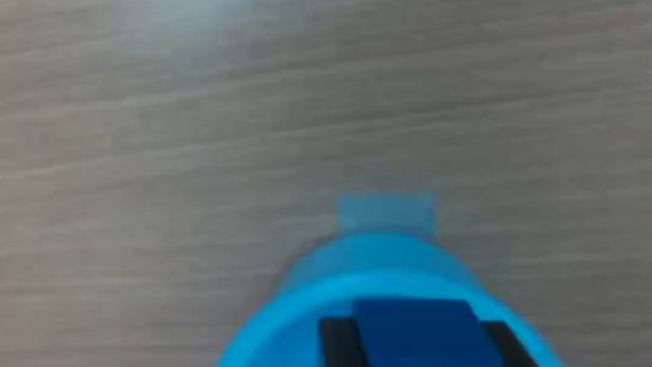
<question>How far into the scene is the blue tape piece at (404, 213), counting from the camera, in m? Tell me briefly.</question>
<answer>The blue tape piece at (404, 213) appears at a camera distance of 0.260 meters.</answer>
